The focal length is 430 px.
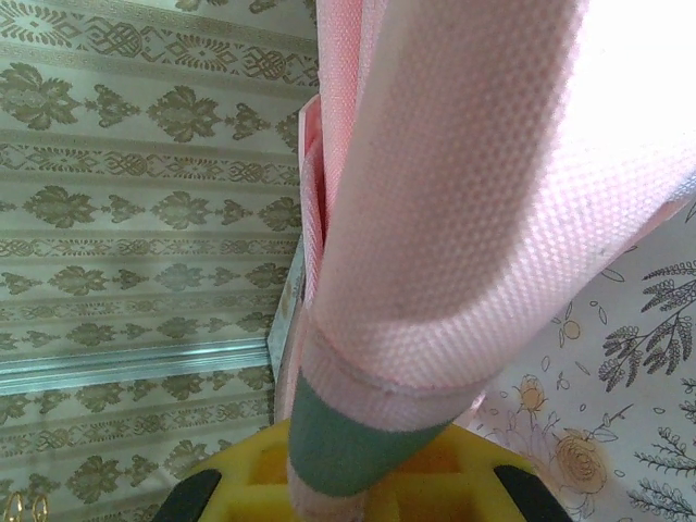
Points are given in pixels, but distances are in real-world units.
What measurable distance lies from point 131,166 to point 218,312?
33.4 cm

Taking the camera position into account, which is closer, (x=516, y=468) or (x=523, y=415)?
(x=516, y=468)

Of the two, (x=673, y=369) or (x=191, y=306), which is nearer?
(x=673, y=369)

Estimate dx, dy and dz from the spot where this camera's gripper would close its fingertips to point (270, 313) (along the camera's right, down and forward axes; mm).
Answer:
(-153, 64, 702)

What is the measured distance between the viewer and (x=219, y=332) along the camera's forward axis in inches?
31.41

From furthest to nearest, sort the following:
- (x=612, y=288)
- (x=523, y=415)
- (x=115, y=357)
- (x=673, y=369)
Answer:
(x=115, y=357) → (x=523, y=415) → (x=612, y=288) → (x=673, y=369)

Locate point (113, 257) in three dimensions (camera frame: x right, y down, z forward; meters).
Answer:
(-0.328, -0.005, 0.582)

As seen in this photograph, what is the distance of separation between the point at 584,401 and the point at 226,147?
0.439m

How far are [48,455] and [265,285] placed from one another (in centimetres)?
42.3

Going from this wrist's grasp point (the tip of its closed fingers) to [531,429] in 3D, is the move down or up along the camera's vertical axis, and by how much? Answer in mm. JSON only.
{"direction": "down", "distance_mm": 57}

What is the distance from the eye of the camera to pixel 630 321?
0.596 ft

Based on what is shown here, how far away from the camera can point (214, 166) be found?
51.2cm

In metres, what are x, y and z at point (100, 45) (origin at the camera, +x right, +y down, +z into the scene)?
(-0.227, -0.195, 0.380)

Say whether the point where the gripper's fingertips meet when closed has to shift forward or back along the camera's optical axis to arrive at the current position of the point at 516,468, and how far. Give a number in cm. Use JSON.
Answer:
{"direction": "back", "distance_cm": 3.0}

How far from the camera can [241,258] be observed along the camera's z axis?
2.151 feet

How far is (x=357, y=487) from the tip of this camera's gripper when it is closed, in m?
0.040

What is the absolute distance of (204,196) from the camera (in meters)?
0.544

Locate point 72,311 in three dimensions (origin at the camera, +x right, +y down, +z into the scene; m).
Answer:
(-0.425, 0.078, 0.641)

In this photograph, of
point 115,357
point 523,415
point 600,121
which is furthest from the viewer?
point 115,357

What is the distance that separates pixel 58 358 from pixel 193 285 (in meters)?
0.281

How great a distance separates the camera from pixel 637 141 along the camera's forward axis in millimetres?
41

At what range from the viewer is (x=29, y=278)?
1.863 ft

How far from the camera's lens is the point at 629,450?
18.3cm

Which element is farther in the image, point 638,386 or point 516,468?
point 638,386

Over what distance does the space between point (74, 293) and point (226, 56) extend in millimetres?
423

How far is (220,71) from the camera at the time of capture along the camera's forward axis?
1.395 ft

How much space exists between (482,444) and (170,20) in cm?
43.7
